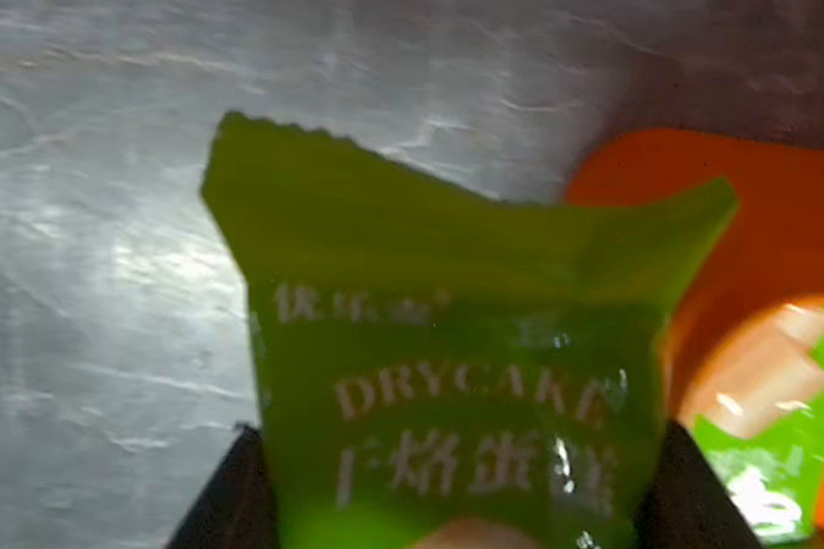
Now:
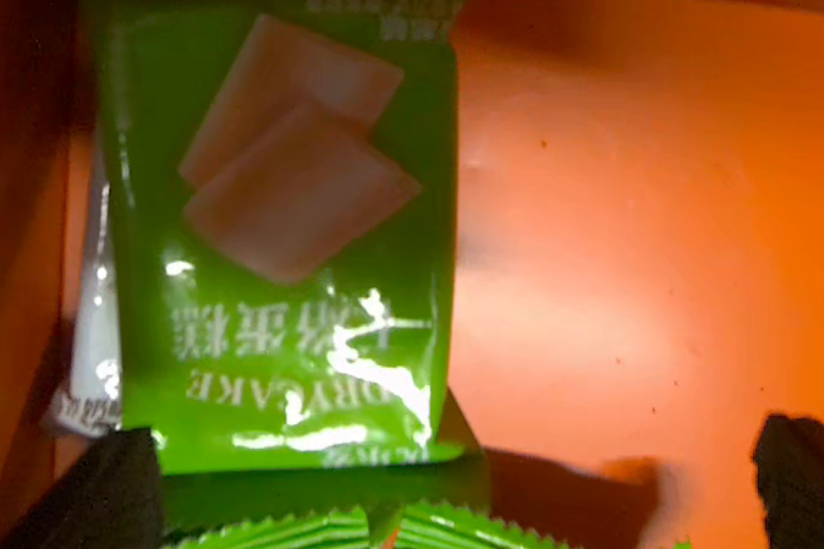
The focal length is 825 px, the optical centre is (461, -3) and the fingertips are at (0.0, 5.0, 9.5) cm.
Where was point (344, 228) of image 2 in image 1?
[788, 401]
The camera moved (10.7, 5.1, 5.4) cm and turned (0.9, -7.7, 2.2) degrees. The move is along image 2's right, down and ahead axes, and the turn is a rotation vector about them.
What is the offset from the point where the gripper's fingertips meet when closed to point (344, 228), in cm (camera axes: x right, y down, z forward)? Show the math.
In image 1: (788, 401)
Lens distortion: small
Corrected for the turn = (788, 401) rotated by (-0.9, 7.7, -2.2) degrees = (945, 429)
Shift in x = 945 - 344 = 601 px
Pixels from centre = 945 - 461 = 484 px
Depth = (focal length * move right - pixels from centre * move ahead) / shift = (825 * 10.7 - 484 * 5.4) / 601 = (8827.5 - 2613.6) / 601 = 6213.9 / 601 = 10.3 cm
Right of the camera ~ -1.5 cm
Down from the camera ~ 2.7 cm
Offset = (right, down, depth) - fingertips = (-1.5, 2.7, 10.3) - (0.0, 5.0, 9.5) = (-1.5, -2.3, 0.8) cm
Between the fingers? no
